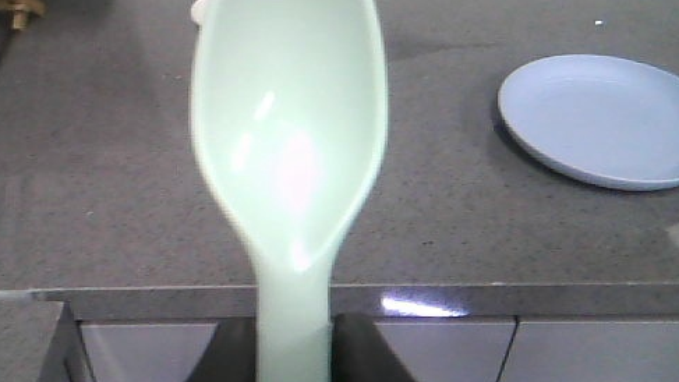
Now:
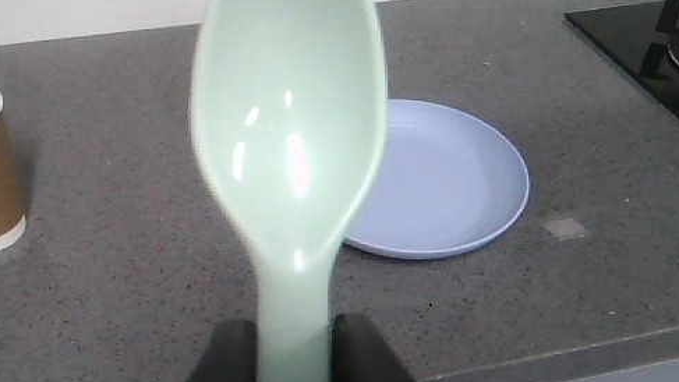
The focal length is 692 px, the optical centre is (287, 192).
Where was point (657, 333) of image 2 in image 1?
out of view
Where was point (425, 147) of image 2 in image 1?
[628, 101]
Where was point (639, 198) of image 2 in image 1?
out of view
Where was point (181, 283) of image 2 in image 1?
[401, 179]
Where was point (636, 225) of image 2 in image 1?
out of view
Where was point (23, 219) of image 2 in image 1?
hidden
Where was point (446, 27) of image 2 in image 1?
[653, 4]
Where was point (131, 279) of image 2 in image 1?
hidden
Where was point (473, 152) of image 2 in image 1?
[676, 111]
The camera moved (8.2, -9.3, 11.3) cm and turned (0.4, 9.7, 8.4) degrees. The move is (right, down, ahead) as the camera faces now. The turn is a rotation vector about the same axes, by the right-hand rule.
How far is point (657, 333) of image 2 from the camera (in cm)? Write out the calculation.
Match in image 1: out of view, so can't triangulate
Depth by eye ≈ 54.8 cm
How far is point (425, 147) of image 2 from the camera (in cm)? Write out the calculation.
Match in image 1: (628, 101)
Lens distortion: small
Corrected for the turn = (628, 101) rotated by (-0.4, -9.7, -8.4) degrees = (477, 74)
Disparity in y = 74 - 147 = -73 px
Pixels from centre = 74 - 192 = -118 px
Depth = (focal length * move down - pixels from centre * move ahead) / disparity = (692 * (-9.3) - (-118) * 11.3) / (-73) = (-6435.6 - (-1333.4)) / (-73) = -5102.2 / (-73) = 69.9 cm
